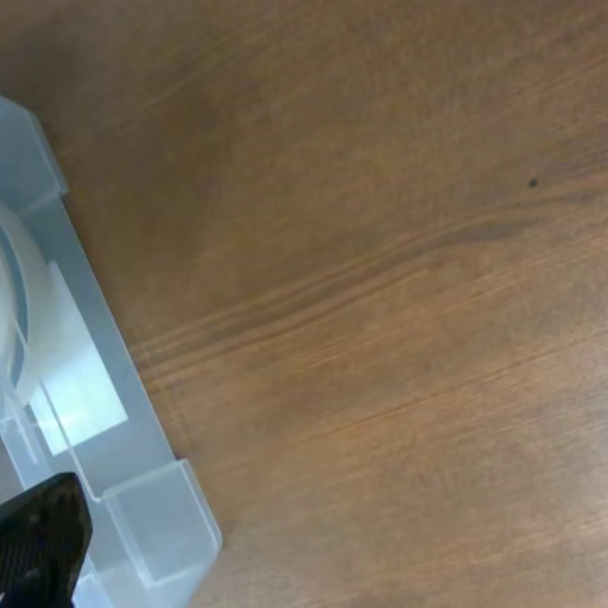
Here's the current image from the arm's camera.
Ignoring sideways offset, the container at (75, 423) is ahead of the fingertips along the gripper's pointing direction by 24.7 cm.
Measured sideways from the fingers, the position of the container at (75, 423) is 19.9 cm to the left.
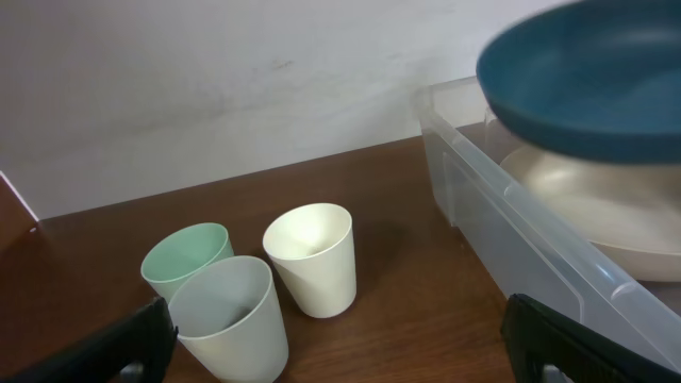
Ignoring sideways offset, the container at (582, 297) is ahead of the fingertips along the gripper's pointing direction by 6.0 cm.
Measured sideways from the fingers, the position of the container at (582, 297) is 12.1 cm to the right.
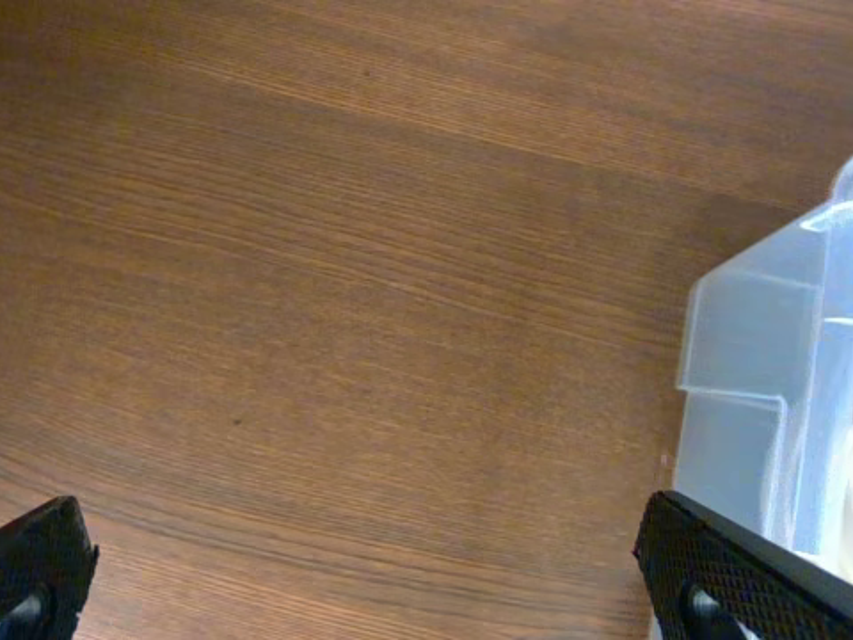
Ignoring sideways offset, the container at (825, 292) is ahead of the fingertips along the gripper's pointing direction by 11.4 cm.
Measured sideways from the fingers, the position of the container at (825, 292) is 15.9 cm to the right.
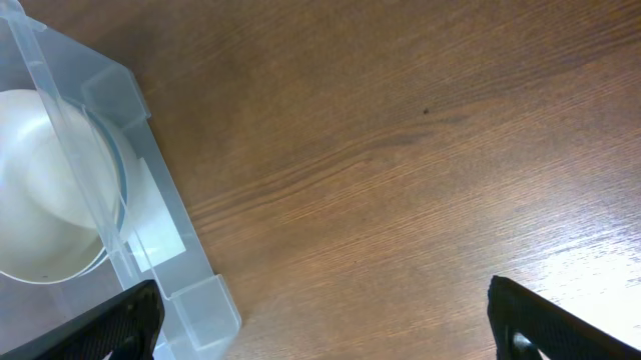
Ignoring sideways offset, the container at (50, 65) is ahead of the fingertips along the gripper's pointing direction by 20.8 cm.
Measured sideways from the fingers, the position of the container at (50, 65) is 22.3 cm to the left.
